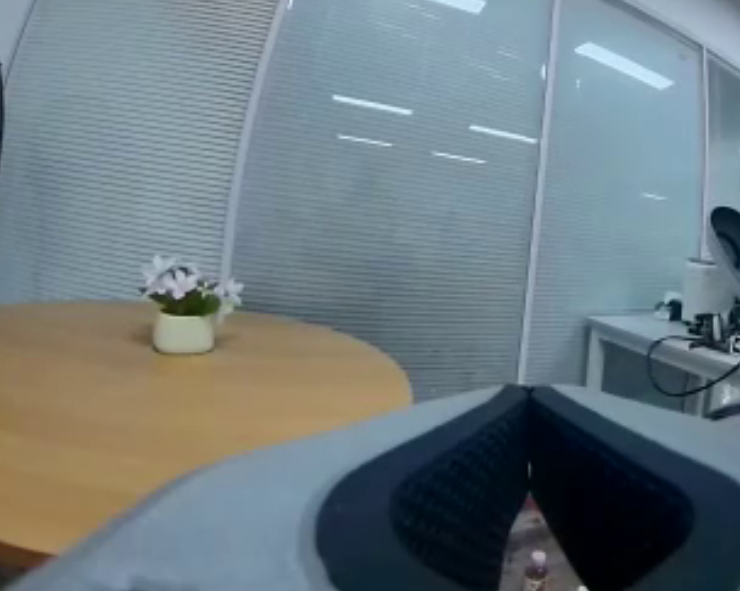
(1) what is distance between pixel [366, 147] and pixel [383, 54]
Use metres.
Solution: It comes to 0.36 metres.
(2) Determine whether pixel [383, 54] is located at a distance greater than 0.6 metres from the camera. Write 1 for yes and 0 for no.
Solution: 1
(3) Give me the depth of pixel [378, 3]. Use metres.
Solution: Around 1.14 metres.
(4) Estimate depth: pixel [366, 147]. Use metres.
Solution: I'd estimate 1.25 metres.
